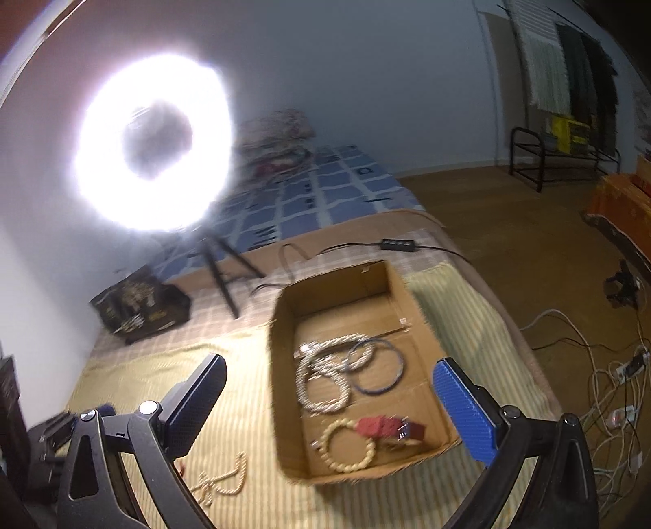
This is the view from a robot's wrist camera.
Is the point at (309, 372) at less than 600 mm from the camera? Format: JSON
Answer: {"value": true}
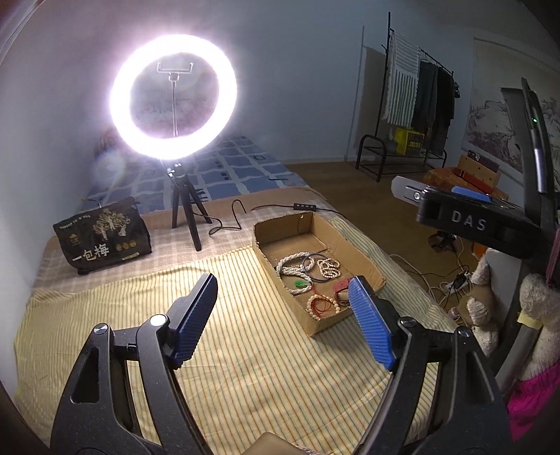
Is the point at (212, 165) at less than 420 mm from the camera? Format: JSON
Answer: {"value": false}
